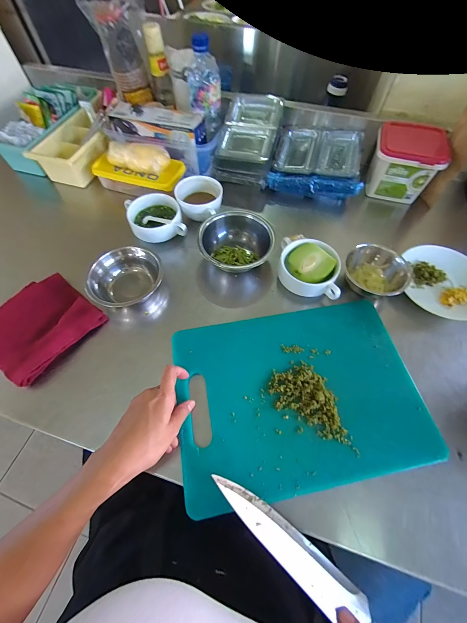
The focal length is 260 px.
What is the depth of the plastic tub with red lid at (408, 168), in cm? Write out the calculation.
Endpoints: (370, 163), (449, 163)
Physical span ~ 17.1 cm
Span in the image = 449 - 370 = 79 px
Distance = focal length * physical span / span in the image = 260 * 17.1 / 79 = 56.3 cm
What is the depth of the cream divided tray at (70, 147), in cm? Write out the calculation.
Endpoints: (48, 177), (102, 131)
Physical span ~ 17.5 cm
Span in the image = sqrt((102 - 48)**2 + (177 - 131)**2) = 71 px
Distance = focal length * physical span / span in the image = 260 * 17.5 / 71 = 64.1 cm
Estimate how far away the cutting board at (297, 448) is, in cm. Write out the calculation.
Endpoints: (184, 500), (443, 439)
Physical span ~ 39.1 cm
Span in the image = sqrt((443 - 184)**2 + (500 - 439)**2) = 266 px
Distance = focal length * physical span / span in the image = 260 * 39.1 / 266 = 38.2 cm
